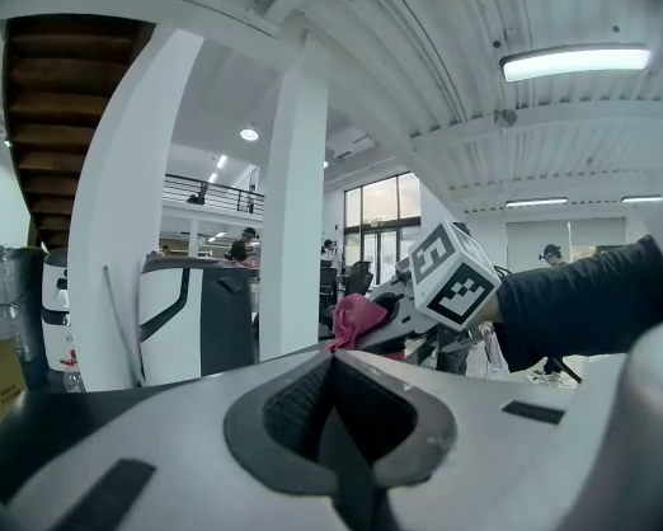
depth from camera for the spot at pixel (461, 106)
Around 1.335 meters.
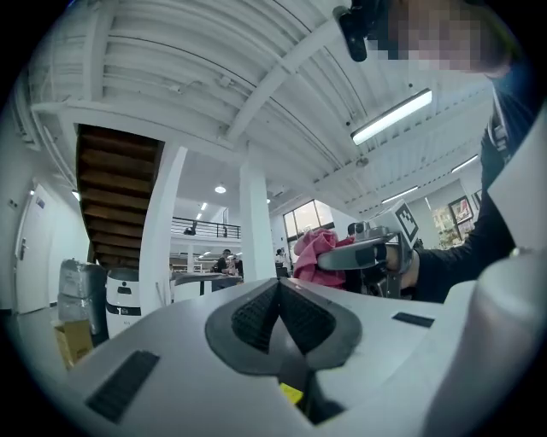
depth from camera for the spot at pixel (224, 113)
Around 1.189 meters.
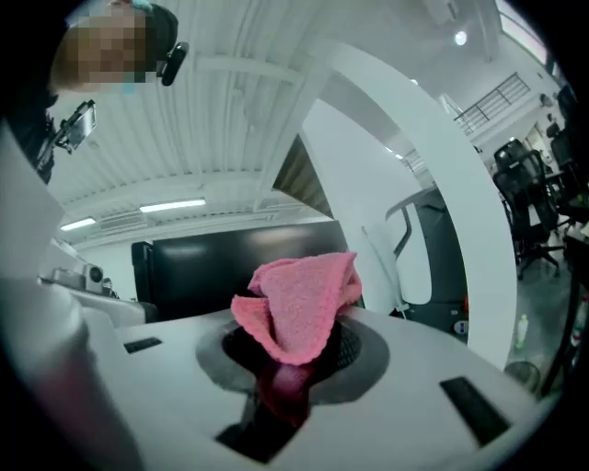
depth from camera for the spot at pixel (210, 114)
Around 1.203 meters.
